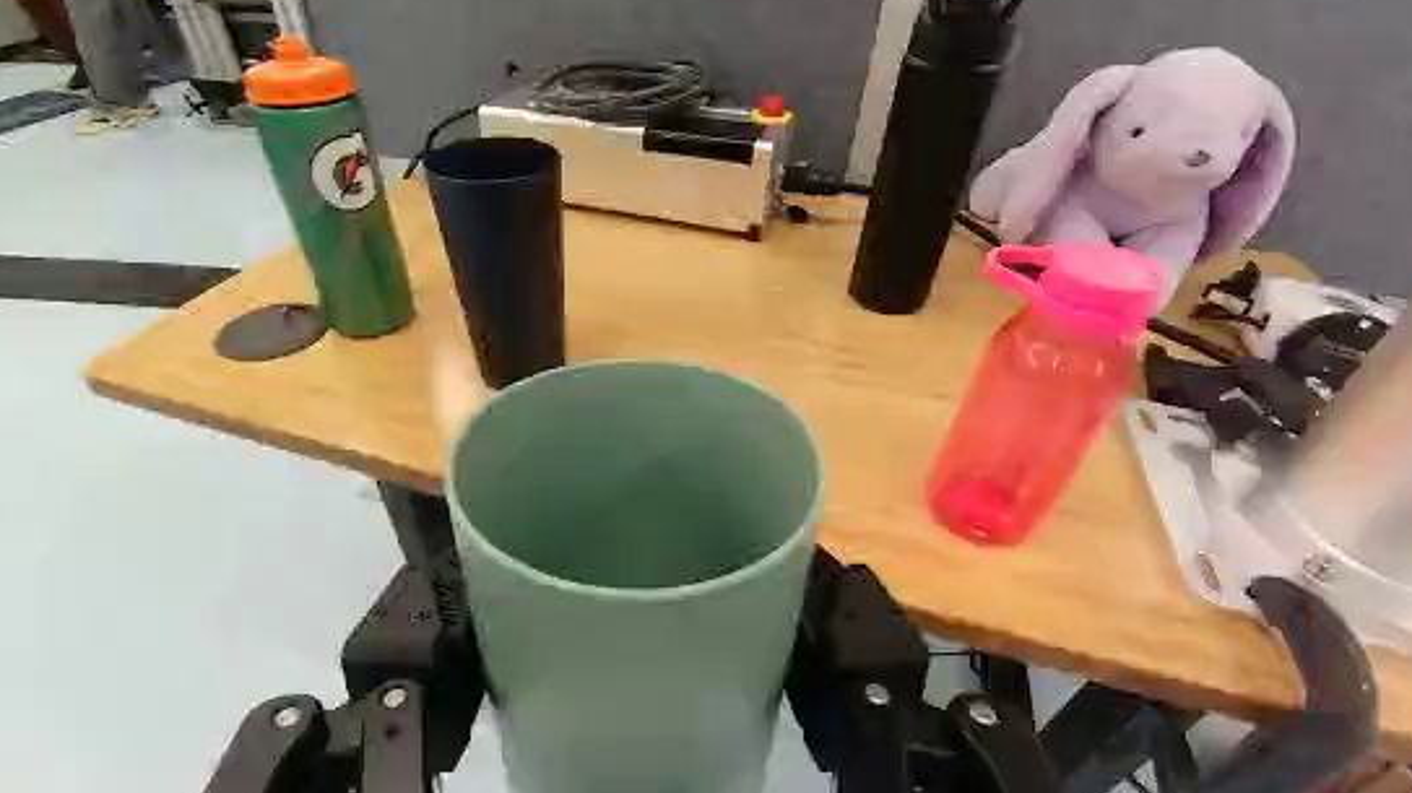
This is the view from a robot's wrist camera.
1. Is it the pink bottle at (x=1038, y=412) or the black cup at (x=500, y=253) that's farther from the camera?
black cup
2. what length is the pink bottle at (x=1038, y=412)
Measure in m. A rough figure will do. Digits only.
0.17
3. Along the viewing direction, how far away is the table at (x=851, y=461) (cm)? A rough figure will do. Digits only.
41
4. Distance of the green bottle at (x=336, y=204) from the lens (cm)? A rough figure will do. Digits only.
44
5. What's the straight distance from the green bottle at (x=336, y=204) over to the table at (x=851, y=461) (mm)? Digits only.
399
